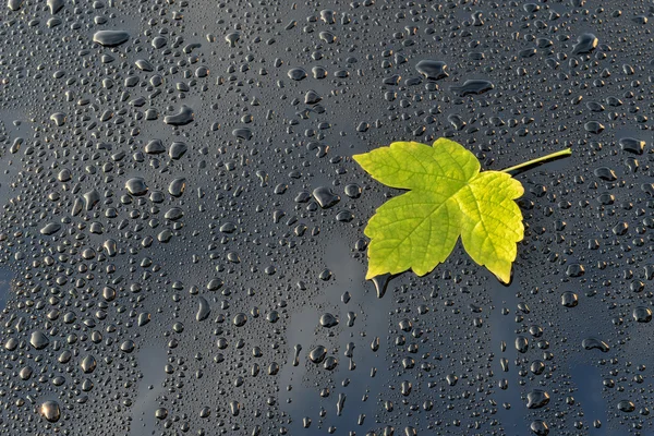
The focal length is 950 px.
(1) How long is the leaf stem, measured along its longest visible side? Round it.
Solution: Around 2 cm.
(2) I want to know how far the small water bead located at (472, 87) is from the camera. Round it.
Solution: Around 29 cm.
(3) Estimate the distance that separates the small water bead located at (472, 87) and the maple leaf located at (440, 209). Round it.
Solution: Around 4 cm.
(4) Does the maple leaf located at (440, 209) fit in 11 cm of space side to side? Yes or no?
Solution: Yes.
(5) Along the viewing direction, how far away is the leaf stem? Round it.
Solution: Around 28 cm.
